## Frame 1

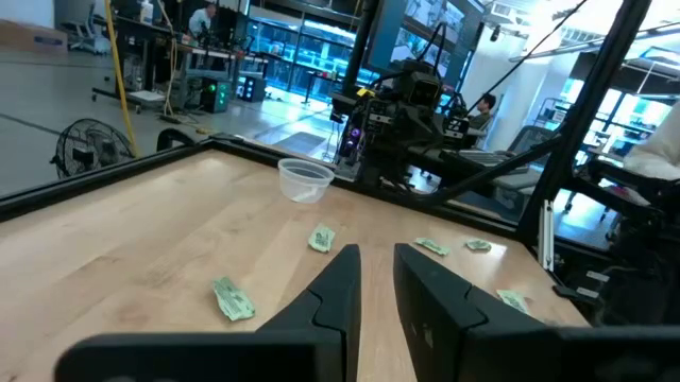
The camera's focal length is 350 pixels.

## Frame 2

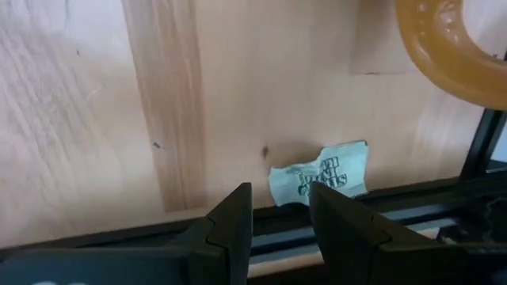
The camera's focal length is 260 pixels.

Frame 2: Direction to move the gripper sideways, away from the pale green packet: left.
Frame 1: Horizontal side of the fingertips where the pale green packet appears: left
